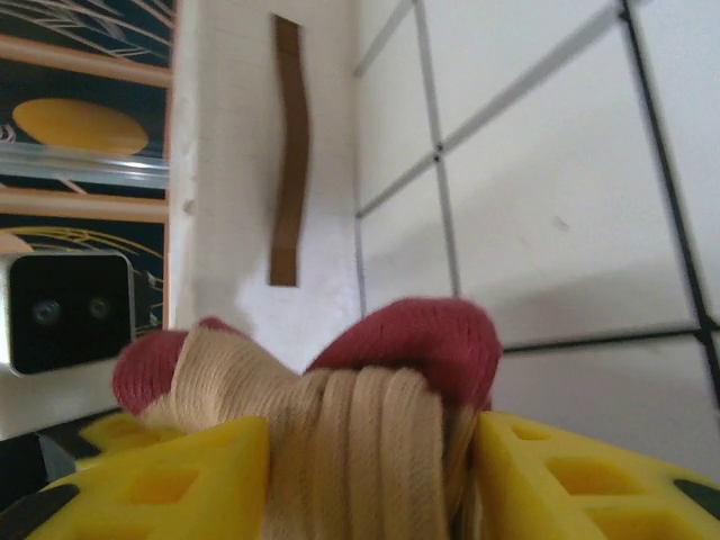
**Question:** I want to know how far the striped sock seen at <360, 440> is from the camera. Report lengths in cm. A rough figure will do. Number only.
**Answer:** 8

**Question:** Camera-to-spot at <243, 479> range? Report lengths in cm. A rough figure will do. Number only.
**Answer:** 8

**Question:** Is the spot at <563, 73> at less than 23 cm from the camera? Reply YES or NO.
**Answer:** YES

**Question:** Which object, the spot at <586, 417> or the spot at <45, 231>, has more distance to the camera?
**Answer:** spot at <45, 231>

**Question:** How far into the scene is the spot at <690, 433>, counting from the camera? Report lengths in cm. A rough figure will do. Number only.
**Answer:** 12

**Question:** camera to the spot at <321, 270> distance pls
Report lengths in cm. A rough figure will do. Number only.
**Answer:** 29

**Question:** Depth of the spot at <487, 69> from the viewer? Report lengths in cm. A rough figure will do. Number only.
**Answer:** 19

